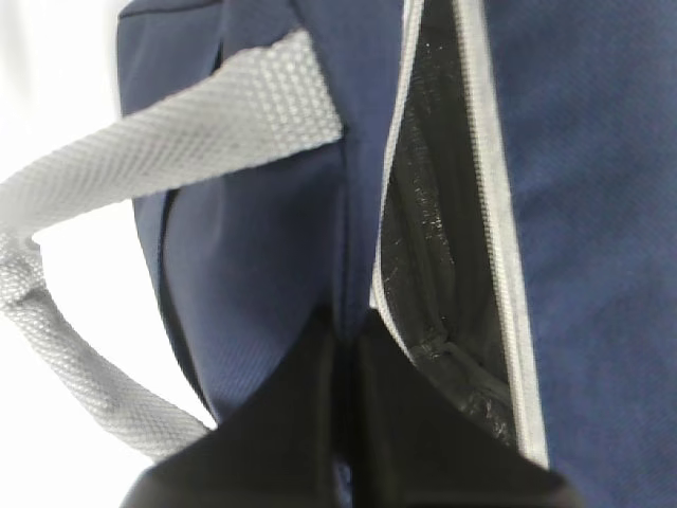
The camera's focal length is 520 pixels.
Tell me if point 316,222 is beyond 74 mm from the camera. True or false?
true
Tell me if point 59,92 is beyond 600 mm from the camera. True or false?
false
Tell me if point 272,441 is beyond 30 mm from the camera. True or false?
true
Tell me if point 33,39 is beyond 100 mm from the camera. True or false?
true
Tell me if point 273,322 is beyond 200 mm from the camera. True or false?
false
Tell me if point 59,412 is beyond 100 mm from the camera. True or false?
true
